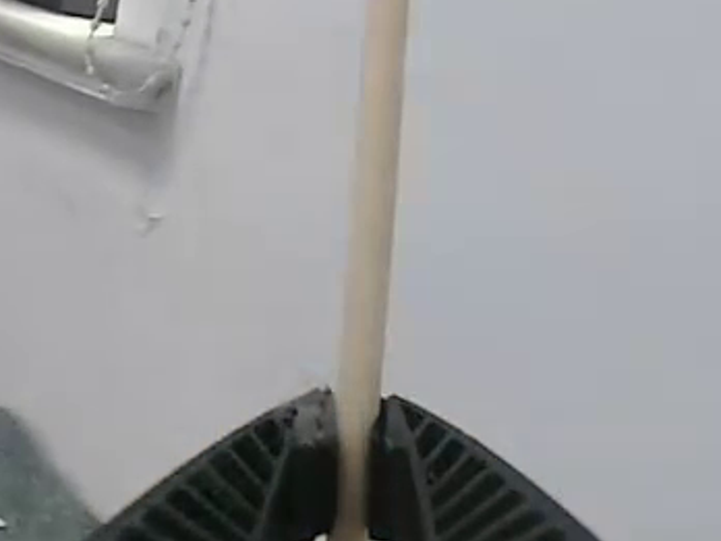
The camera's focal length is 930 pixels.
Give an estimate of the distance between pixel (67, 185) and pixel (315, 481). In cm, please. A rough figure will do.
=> 47 centimeters
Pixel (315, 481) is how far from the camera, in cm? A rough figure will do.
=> 12 centimeters
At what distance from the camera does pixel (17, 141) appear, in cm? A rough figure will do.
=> 57 centimeters
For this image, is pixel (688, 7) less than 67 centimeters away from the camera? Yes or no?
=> Yes
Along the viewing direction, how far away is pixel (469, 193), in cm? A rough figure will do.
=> 40 centimeters
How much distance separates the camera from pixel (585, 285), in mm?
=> 368 millimeters
